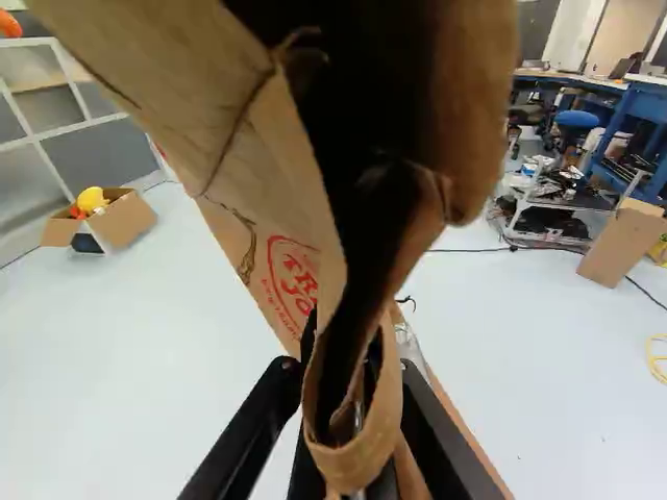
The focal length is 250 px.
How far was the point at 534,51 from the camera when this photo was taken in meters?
5.099

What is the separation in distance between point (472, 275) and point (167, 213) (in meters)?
2.405

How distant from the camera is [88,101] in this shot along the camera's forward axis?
178.7 centimetres

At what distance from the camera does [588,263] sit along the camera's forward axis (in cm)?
142.0

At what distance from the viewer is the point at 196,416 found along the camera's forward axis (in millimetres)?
905

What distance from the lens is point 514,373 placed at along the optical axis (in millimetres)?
1016

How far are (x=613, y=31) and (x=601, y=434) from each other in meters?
6.905

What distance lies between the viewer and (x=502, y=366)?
3.413 feet

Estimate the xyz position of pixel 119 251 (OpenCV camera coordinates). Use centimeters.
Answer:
(-152.7, -5.7, 168.3)

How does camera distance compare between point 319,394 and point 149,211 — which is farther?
point 149,211

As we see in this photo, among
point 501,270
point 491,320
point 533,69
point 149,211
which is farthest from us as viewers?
point 533,69

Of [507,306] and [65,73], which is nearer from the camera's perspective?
[507,306]

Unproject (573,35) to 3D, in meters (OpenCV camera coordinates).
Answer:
(4.389, -4.259, 4.466)

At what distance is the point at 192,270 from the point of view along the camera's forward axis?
1.540m

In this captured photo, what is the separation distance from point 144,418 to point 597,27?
7818 millimetres

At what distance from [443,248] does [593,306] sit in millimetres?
825

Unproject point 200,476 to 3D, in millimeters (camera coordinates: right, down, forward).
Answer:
(-46, 69, 78)

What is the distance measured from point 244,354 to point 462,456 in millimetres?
1171

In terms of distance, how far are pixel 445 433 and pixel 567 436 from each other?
1184 mm

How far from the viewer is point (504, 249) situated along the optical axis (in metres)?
1.667

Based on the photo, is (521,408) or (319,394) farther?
(521,408)

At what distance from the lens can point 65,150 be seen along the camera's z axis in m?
1.746

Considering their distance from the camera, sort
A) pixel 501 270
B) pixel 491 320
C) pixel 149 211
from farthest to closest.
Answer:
pixel 149 211, pixel 501 270, pixel 491 320
